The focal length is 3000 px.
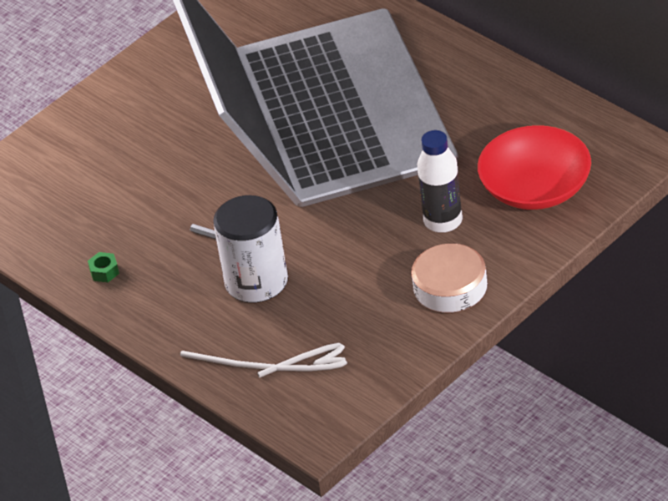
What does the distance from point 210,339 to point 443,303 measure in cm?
27.2

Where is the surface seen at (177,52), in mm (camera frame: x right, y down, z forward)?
(-199, -252, 3819)

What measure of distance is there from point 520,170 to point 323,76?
0.302 m

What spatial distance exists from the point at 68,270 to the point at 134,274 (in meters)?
0.081

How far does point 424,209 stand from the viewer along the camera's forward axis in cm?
352.7

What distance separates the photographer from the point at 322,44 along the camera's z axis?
3780mm

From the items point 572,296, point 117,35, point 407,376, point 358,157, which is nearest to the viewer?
point 407,376

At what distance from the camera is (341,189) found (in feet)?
11.784

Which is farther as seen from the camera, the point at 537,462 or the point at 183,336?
the point at 537,462

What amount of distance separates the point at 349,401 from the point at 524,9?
2.109ft

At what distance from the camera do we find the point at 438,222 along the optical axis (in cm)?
352.8

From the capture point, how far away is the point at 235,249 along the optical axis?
134.84 inches

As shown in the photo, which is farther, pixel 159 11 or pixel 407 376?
pixel 159 11

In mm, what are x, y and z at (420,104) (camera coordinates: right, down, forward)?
(106, -179, 3683)

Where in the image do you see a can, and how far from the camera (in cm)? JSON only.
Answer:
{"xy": [449, 278], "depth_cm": 343.4}

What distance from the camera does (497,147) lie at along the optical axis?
359.2 cm

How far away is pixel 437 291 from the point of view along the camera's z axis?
134.75 inches

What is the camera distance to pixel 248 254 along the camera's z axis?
3427 mm
